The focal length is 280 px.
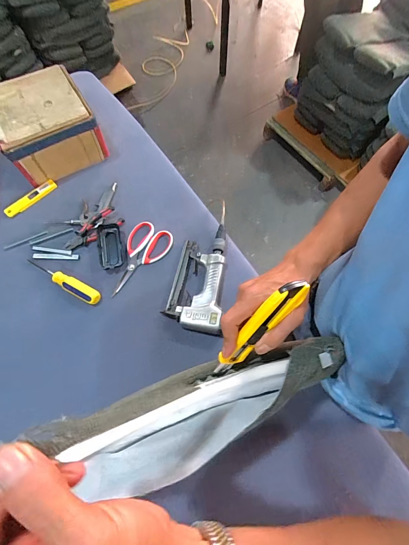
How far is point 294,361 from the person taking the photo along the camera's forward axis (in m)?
0.35

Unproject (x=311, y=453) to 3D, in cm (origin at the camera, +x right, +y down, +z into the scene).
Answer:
(19.6, 33.4, 52.2)

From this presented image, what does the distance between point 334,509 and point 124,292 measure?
0.56m

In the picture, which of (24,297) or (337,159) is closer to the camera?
(24,297)

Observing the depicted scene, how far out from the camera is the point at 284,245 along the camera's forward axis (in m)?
1.53

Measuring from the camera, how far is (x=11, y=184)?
757 millimetres

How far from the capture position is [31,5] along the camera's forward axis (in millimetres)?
1422

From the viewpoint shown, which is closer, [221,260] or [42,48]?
[221,260]

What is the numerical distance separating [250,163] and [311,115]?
1.282ft

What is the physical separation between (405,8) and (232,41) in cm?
104.2

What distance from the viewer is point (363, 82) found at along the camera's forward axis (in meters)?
1.28

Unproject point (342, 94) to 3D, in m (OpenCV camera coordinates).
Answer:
(0.658, -0.847, 1.350)

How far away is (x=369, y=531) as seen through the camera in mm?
211

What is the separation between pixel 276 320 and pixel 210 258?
32.0 cm

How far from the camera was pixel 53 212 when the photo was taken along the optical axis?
27.26 inches

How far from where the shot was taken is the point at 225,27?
162.8cm

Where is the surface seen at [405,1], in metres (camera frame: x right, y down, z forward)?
(0.896, -1.209, 1.266)

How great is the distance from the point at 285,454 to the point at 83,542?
49.2 centimetres

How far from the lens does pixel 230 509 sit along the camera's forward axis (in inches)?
18.51

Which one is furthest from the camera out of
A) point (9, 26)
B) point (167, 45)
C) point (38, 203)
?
point (167, 45)

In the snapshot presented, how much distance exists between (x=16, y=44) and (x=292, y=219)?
1.75 metres

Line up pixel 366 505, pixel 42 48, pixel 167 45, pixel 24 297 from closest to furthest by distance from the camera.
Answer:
pixel 366 505, pixel 24 297, pixel 42 48, pixel 167 45
